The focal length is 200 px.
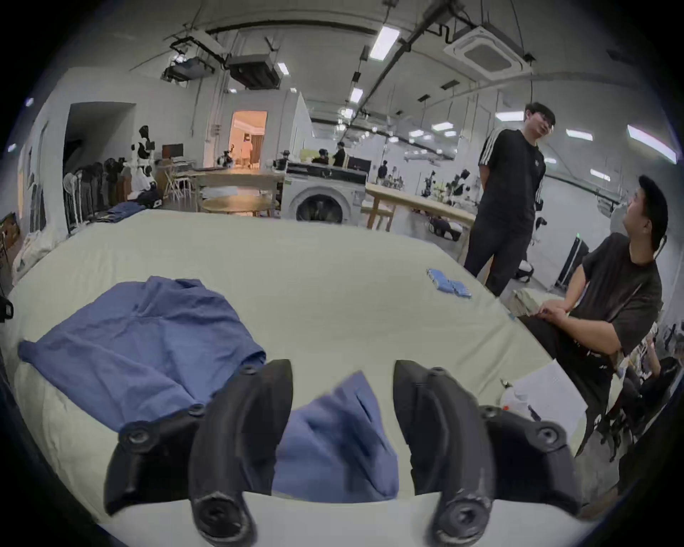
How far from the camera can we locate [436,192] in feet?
19.018

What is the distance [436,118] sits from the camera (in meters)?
5.592

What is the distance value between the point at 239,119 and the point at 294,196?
600.1cm

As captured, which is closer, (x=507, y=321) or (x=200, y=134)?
(x=507, y=321)

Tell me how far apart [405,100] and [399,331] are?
29.381 feet

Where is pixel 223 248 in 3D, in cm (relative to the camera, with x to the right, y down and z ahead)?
(-36.7, -8.0, 55.9)

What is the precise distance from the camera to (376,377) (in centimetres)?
28.9

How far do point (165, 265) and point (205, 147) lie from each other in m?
6.072

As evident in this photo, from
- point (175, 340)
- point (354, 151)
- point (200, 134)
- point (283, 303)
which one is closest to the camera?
point (175, 340)

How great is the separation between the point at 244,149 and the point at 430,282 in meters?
6.863

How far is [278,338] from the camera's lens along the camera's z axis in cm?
32.0

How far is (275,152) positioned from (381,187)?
16.586 feet

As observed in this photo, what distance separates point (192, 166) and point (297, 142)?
138.62 inches

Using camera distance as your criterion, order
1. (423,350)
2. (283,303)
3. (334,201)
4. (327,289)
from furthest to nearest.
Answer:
(334,201), (327,289), (283,303), (423,350)

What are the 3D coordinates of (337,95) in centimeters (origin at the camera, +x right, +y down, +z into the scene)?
(-14.8, -658.0, 556.2)

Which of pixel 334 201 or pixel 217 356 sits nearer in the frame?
pixel 217 356

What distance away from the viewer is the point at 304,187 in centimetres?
131.5

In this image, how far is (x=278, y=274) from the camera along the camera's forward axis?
1.625 feet

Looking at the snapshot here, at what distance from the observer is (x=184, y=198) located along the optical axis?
3.265 metres

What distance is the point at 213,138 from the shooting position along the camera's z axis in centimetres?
428.3

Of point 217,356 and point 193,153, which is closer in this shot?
point 217,356

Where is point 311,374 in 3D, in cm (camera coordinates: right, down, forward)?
(-4.4, 14.8, 27.4)

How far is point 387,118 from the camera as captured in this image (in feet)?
20.519
